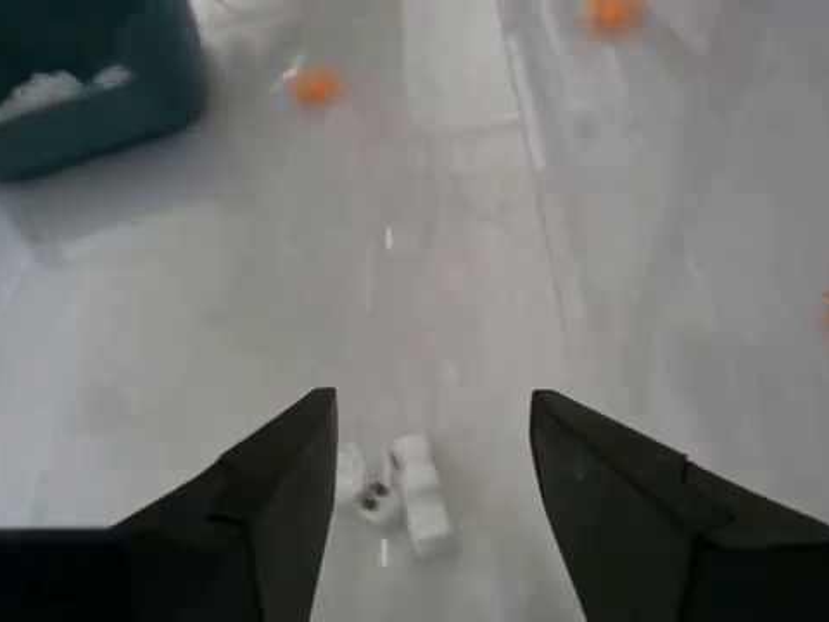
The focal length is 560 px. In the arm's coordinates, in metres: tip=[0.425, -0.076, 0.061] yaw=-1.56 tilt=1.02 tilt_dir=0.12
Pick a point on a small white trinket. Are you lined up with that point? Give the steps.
Small white trinket: pixel (411, 493)
Going straight down, the gripper lands at: (459, 513)
Offset right in the image ~ -0.013 m
Offset up in the image ~ 0.004 m
Image right, in the arm's axes = (cos(yaw), sin(yaw)) = (cos(-1.56), sin(-1.56)) = (0.011, -1.000)
Image up, in the arm's axes = (-sin(yaw), cos(yaw)) = (1.000, 0.011)
Move = offset right * image right + offset up * image up = -0.013 * (0.011, -1.000) + 0.004 * (1.000, 0.011) = (0.004, 0.013) m
Target = tip + move = (0.425, -0.076) + (0.004, 0.013) = (0.429, -0.063) m
Distance to move = sqrt(0.004**2 + 0.013**2) = 0.014 m
Lined up (within 0.02 m)? 0.014 < 0.02, so yes
